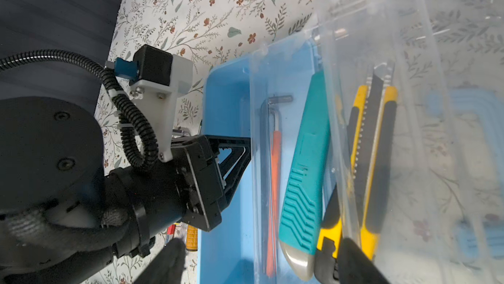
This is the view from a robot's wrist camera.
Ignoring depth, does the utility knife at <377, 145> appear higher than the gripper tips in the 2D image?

yes

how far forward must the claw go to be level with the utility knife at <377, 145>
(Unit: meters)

about 0.086 meters

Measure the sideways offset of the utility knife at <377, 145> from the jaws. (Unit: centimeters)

8.6 centimeters to the right

